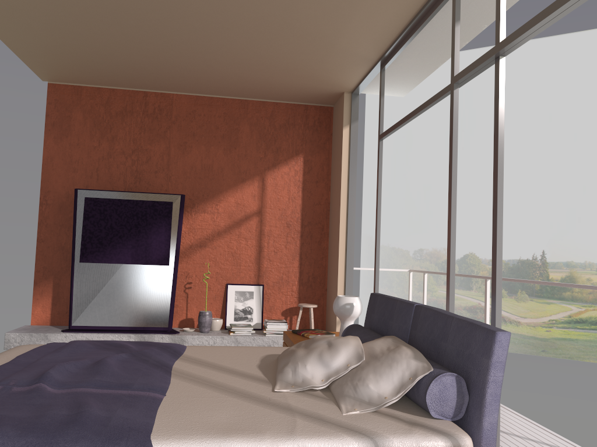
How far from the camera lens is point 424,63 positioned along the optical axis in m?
5.16

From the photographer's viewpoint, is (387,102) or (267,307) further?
(387,102)

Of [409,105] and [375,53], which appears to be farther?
[409,105]

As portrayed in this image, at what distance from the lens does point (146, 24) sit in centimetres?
449

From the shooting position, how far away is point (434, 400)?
6.73 ft

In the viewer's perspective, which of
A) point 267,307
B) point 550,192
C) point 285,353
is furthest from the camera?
point 550,192

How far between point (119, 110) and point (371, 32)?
3.34m

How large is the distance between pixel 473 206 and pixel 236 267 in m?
17.4

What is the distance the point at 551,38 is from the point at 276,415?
22.8 m

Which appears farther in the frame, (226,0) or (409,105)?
(409,105)

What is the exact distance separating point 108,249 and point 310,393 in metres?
4.06

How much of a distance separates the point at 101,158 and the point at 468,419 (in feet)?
17.7

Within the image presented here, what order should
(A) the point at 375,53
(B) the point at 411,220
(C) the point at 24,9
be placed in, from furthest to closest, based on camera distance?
(B) the point at 411,220 → (A) the point at 375,53 → (C) the point at 24,9

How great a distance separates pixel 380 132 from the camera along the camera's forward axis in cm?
512

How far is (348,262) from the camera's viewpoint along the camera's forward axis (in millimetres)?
5993

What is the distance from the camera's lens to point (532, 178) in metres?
20.7

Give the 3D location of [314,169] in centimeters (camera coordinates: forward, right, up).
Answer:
(661, 21, 69)

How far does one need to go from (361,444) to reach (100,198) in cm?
481

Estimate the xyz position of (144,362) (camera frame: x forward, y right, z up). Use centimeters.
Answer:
(276, -82, -74)

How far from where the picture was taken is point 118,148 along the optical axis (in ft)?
20.5

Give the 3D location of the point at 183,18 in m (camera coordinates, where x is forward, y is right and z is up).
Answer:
(4.36, -0.97, 1.73)

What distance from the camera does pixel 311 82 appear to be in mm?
5835

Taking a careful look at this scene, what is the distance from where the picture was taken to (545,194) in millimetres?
20381
